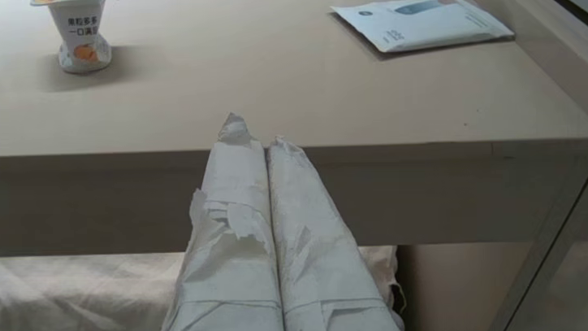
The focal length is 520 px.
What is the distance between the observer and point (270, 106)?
0.361m

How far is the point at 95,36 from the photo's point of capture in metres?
0.377

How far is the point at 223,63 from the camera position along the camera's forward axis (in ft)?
1.339

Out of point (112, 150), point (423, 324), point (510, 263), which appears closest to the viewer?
point (112, 150)

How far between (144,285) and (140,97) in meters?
0.325

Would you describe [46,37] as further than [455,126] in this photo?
Yes

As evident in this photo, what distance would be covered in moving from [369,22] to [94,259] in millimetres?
426

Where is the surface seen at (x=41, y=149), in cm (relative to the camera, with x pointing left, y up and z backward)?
(15.8, 1.1, -31.1)

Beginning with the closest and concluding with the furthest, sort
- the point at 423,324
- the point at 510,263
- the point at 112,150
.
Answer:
the point at 112,150 < the point at 510,263 < the point at 423,324

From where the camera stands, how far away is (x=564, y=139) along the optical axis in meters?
0.353

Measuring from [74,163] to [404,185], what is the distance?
0.702 ft

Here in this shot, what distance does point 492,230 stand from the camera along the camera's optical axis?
41.0 cm

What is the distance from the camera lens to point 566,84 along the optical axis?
0.396m

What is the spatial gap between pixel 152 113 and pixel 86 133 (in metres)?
0.046

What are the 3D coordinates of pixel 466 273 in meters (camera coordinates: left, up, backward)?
(-0.168, -0.107, -0.540)

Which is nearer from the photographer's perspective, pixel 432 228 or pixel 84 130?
pixel 84 130

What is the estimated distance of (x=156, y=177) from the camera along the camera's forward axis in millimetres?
327

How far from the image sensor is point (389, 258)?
2.178 feet

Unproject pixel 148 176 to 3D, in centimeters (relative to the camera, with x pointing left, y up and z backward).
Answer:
(9.3, -0.7, -32.5)

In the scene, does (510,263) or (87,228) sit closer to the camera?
(87,228)

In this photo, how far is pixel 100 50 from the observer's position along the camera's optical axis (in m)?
0.386

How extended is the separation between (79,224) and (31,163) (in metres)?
0.060

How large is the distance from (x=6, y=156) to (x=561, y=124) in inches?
13.85
